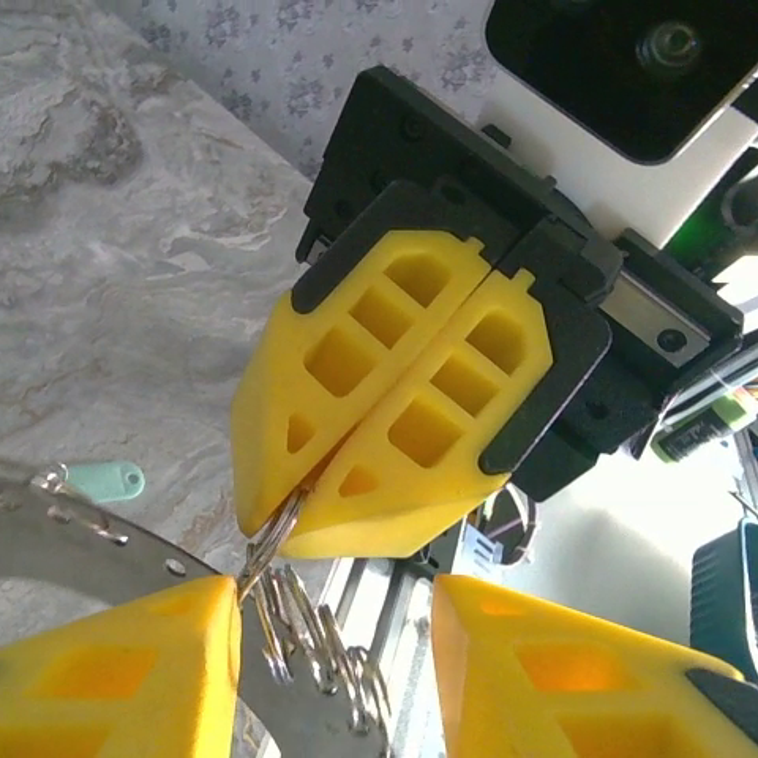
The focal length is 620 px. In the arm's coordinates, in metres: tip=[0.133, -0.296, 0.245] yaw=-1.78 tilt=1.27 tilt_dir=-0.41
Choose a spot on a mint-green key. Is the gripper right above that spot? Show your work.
Mint-green key: pixel (100, 479)
Where the gripper would land: below the image
Offset right in the image: about -0.006 m
Offset up in the image: about 0.150 m
Image right, in the arm's axes = (cos(yaw), sin(yaw)) = (cos(-1.78), sin(-1.78)) = (-0.208, -0.978)
Image up, in the arm's axes = (-sin(yaw), cos(yaw)) = (0.978, -0.208)
Move = offset right * image right + offset up * image up = -0.006 * (-0.208, -0.978) + 0.150 * (0.978, -0.208) = (0.148, -0.025) m
New position = tip + move = (0.133, -0.296) + (0.148, -0.025) = (0.281, -0.321) m
Distance to move = sqrt(0.148^2 + (-0.025)^2) = 0.150 m
Lined up (within 0.02 m)? 0.150 >= 0.02, so no
